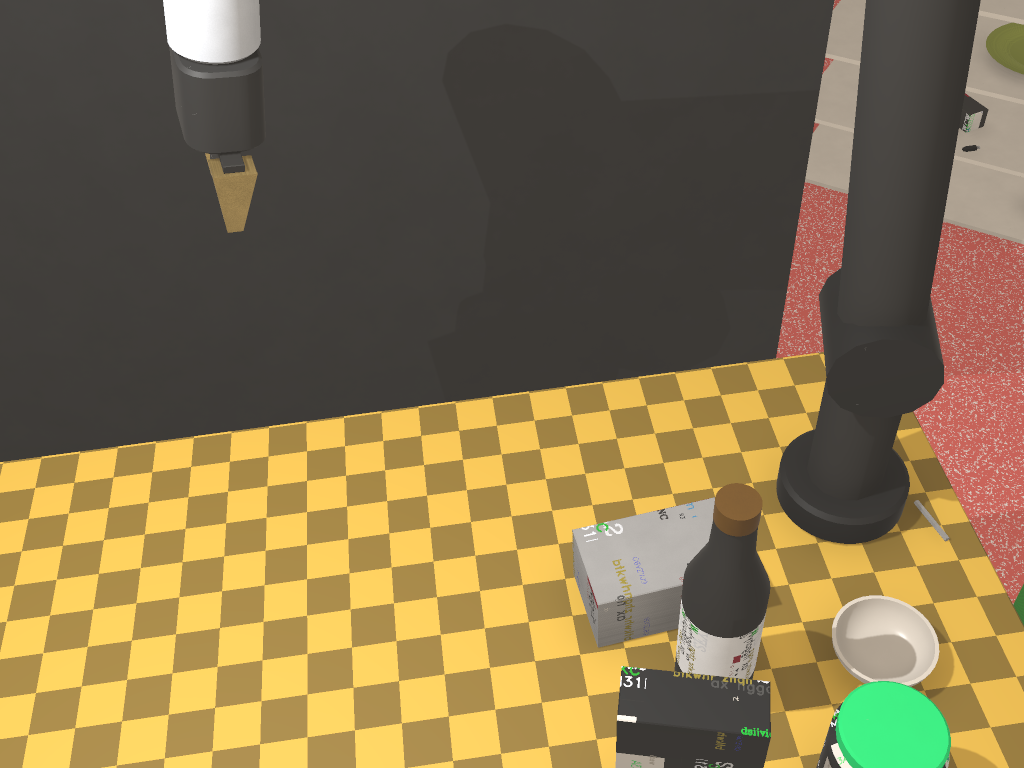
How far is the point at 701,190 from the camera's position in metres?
1.302

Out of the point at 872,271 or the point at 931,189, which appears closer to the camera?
the point at 931,189

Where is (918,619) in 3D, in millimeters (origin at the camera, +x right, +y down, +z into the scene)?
(321, 186, 881)

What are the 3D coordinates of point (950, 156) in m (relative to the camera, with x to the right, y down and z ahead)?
(0.280, -0.145, 0.711)

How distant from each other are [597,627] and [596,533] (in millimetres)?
75

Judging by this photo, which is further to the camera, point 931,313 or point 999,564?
point 999,564

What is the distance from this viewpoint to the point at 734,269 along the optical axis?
4.588ft

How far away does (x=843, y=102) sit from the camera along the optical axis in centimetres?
228.3

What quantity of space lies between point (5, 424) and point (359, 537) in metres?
0.676

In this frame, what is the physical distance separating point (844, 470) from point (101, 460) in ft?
2.258

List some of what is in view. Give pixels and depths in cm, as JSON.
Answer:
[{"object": "bowl", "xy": [884, 641], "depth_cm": 89.0}]

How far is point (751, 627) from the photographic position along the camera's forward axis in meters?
0.773

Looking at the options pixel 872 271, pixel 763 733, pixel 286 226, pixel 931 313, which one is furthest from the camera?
pixel 286 226

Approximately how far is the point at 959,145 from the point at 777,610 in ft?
5.058

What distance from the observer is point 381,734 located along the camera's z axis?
86.4cm

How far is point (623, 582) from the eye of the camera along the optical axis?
870mm

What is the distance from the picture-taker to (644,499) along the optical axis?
1.006 m

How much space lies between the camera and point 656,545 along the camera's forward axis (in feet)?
2.929
